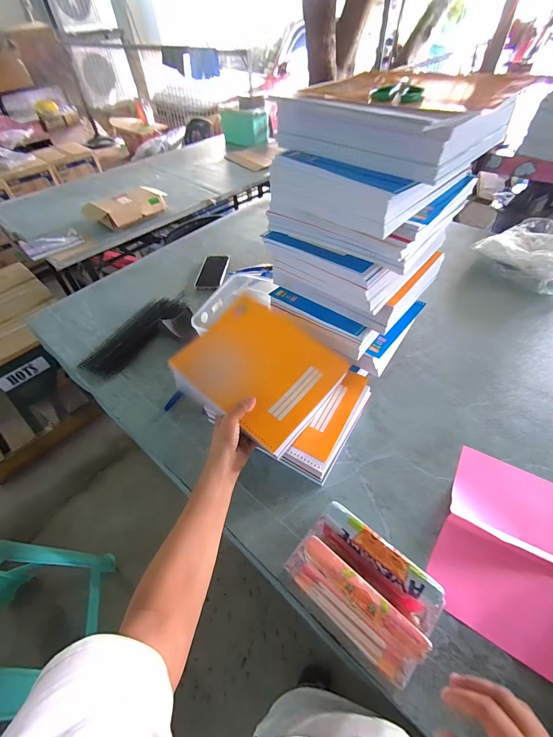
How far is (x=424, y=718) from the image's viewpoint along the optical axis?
370 mm

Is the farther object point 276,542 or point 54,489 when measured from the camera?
point 54,489

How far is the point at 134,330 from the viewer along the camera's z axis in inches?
31.85

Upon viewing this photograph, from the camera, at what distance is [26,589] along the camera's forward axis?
49.06 inches

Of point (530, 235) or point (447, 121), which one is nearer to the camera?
point (447, 121)

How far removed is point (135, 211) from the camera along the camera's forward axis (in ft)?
4.964

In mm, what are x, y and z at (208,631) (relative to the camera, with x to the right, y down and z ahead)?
(-249, 958, 1161)

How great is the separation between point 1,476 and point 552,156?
3081mm

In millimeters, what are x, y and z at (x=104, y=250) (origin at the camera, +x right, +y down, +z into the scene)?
(-840, -578, 1558)

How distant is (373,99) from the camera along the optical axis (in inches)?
15.83

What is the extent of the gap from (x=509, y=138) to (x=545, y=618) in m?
2.158

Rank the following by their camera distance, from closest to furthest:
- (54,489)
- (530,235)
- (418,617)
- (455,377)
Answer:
(418,617) → (455,377) → (530,235) → (54,489)

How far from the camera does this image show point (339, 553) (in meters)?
0.447

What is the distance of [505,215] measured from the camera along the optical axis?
195.9cm

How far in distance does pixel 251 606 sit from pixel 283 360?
1061 mm

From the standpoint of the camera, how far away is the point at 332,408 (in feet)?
1.905

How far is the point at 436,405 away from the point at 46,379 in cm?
178.7

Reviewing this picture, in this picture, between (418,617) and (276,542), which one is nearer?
(418,617)

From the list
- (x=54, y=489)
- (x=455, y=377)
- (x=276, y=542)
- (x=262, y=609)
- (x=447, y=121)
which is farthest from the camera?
(x=54, y=489)

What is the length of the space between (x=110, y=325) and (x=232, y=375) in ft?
1.506

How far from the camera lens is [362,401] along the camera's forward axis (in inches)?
24.01

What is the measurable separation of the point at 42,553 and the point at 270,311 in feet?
3.385

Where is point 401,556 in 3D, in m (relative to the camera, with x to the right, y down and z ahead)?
(0.146, 0.221, 0.374)
